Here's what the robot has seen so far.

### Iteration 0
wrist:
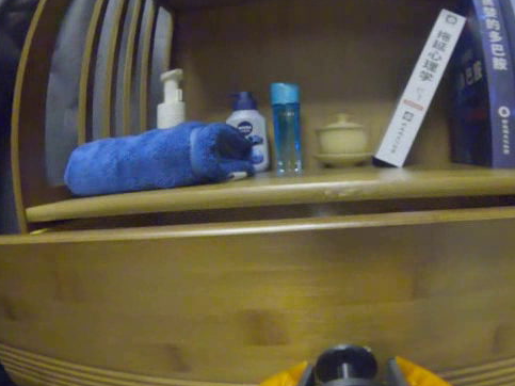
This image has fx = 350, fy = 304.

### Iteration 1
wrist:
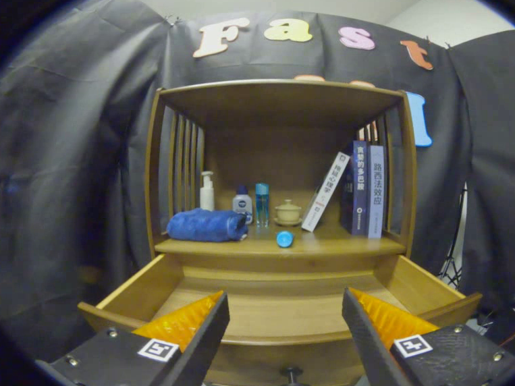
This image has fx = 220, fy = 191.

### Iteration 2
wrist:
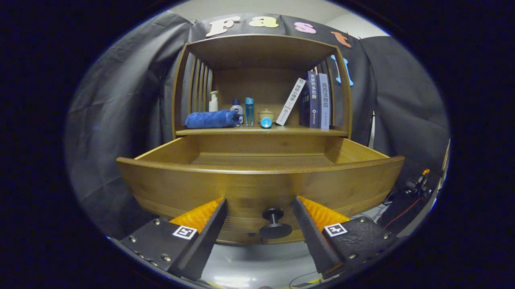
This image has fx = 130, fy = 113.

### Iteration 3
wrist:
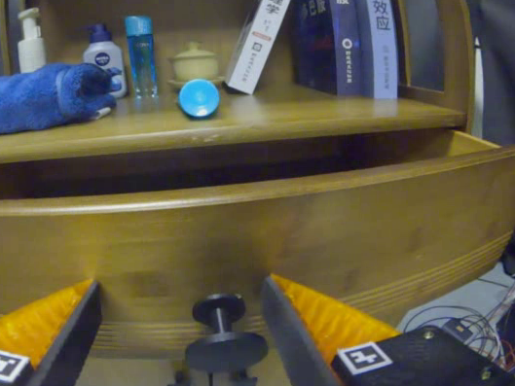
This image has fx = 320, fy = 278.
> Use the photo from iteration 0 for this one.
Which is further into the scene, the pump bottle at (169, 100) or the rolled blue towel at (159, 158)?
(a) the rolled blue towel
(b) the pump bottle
b

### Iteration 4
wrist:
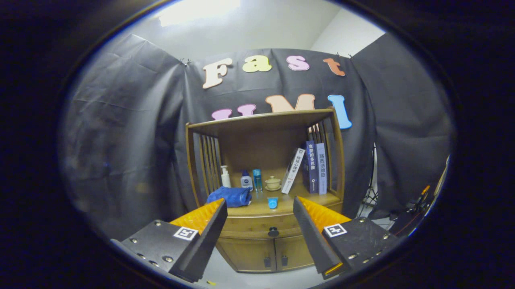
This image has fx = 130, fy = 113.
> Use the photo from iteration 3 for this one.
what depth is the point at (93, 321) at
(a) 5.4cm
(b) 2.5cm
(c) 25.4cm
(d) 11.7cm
d
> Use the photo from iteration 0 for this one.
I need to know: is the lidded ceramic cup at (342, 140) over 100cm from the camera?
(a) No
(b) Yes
a
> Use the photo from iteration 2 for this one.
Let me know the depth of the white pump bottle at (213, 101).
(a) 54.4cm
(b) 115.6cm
a
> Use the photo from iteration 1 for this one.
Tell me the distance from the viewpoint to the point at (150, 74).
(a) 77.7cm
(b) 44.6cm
a
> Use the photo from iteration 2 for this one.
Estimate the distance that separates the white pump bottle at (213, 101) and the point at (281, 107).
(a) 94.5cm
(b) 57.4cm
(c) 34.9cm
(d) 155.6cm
c
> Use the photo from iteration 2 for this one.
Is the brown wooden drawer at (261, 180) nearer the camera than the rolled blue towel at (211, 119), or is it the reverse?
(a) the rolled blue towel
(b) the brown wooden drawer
b
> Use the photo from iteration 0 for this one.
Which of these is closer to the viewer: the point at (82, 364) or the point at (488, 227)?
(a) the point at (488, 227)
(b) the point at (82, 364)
a
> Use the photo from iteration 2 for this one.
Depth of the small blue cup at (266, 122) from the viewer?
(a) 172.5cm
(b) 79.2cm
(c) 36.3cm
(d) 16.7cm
c
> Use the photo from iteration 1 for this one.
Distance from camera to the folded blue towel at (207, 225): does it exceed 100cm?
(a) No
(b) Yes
a
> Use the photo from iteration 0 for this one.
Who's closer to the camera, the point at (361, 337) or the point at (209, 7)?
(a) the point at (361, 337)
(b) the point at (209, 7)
a
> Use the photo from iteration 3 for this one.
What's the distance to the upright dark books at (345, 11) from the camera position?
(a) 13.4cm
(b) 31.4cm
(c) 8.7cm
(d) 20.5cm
b
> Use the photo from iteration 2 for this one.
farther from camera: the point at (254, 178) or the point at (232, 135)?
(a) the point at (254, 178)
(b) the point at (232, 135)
b
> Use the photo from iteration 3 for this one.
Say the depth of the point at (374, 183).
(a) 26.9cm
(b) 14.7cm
b
